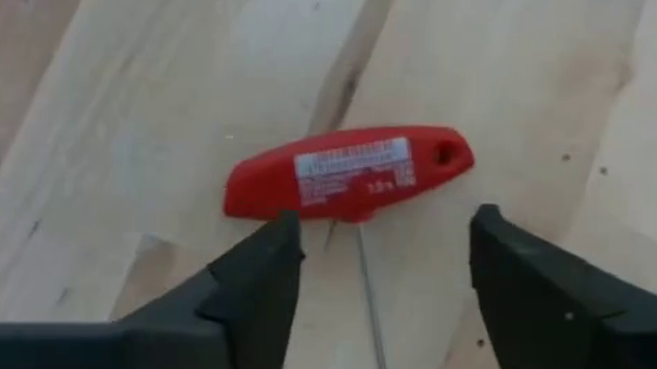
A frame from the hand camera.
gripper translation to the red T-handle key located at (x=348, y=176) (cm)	left: 1.0, up: 0.4, forward: 2.5
